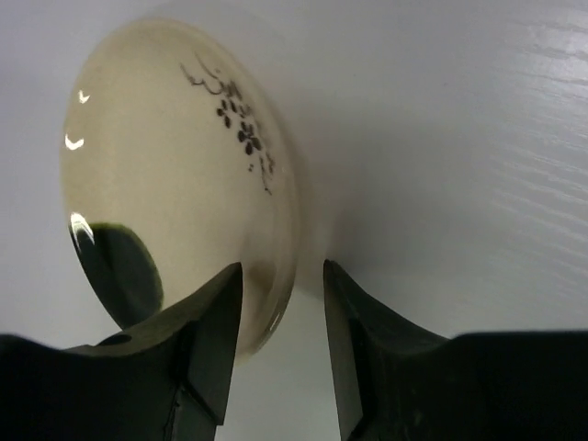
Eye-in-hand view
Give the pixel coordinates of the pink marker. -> I can't see the pink marker here.
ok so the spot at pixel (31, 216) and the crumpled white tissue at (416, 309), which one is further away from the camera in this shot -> I can't spot any crumpled white tissue.
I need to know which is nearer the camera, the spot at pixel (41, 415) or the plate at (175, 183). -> The spot at pixel (41, 415)
